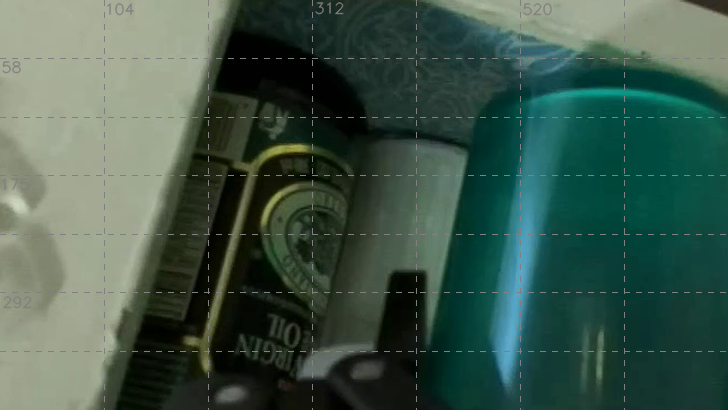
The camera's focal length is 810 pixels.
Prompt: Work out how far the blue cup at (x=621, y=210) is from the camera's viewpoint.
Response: Approx. 6.0 inches.

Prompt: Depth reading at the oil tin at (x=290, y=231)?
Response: Approx. 8.8 inches.

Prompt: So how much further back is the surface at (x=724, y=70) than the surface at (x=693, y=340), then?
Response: Approx. 2.7 inches.

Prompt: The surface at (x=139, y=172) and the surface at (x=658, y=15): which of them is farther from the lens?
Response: The surface at (x=658, y=15).

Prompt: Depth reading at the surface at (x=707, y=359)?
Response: Approx. 5.5 inches.

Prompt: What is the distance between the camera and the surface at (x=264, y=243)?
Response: Approx. 8.5 inches.

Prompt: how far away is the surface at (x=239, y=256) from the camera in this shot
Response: Approx. 8.4 inches.

